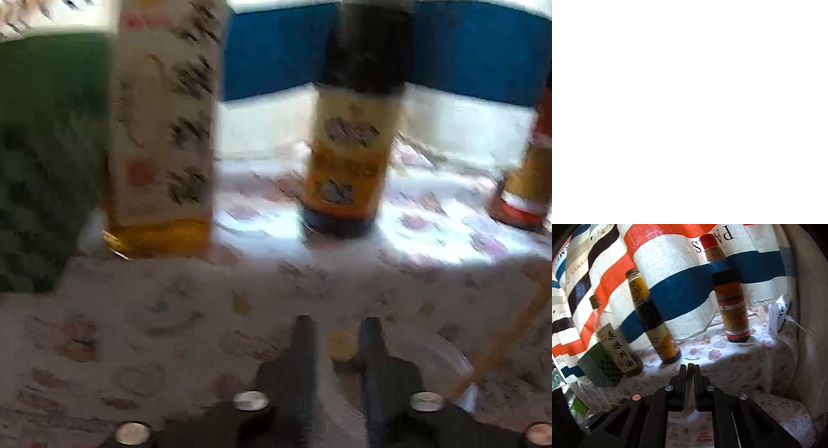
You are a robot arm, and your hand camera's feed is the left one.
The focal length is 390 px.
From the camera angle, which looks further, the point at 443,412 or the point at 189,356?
the point at 189,356

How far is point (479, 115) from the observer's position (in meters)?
0.203

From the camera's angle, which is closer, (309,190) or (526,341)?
(309,190)

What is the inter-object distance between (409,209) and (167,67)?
22.7 centimetres

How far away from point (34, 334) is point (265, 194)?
0.682ft

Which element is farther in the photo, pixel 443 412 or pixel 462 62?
pixel 462 62

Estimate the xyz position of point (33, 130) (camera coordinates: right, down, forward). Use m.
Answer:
(-0.115, -0.043, 0.150)

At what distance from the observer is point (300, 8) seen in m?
0.219

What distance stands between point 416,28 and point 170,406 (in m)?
0.311

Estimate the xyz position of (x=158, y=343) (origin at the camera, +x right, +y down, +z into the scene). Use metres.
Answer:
(-0.076, 0.074, 0.228)

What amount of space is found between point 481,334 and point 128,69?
1.049 feet

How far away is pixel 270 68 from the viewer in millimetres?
238

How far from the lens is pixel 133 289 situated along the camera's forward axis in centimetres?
21.1

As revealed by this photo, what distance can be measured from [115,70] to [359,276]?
184mm

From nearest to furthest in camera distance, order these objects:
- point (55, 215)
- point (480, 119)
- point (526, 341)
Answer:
point (55, 215)
point (480, 119)
point (526, 341)

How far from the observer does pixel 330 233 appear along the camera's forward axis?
26.4 cm

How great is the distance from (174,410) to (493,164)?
28.2 centimetres

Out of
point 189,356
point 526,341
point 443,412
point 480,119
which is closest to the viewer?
point 443,412

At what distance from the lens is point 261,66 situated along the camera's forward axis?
236 millimetres

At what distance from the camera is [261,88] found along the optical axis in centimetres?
24.5

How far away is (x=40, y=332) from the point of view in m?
0.207

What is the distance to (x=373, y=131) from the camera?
22.9 cm

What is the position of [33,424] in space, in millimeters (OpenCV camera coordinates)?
(-209, 161, 242)
